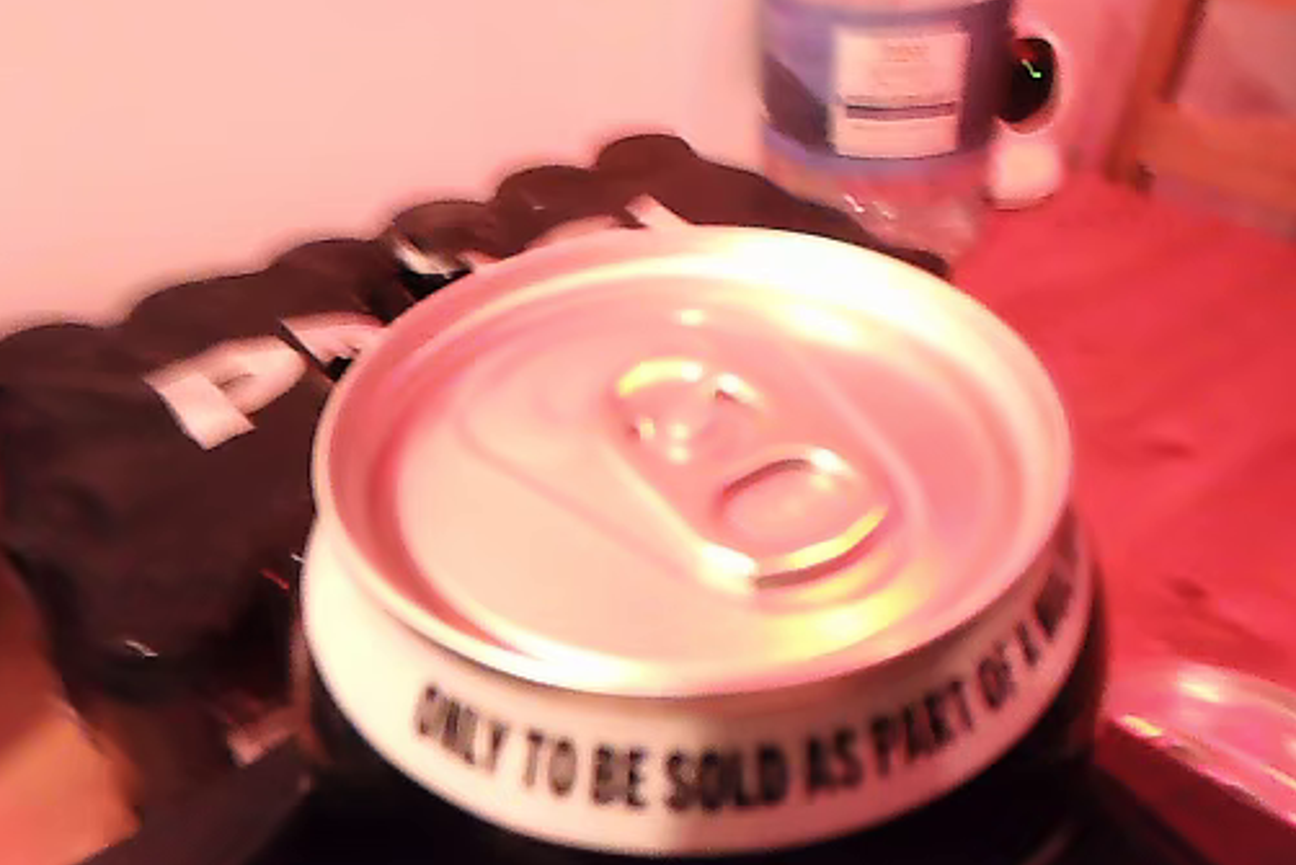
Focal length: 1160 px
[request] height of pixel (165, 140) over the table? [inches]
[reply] Measured up from the table, pixel (165, 140) is at 6.7 inches.
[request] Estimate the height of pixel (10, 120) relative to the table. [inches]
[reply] Pixel (10, 120) is 7.7 inches above the table.
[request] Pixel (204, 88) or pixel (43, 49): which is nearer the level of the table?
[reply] Of pixel (204, 88) and pixel (43, 49), pixel (204, 88) is lower.
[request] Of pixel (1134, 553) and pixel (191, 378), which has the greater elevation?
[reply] The one that's higher is pixel (191, 378).
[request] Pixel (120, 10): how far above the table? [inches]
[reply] Relative to the table, the height of pixel (120, 10) is 9.1 inches.
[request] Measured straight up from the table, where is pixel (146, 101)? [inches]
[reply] Pixel (146, 101) is 7.5 inches above the table.
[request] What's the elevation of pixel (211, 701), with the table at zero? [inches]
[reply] Measured up from the table, pixel (211, 701) is at 3.7 inches.
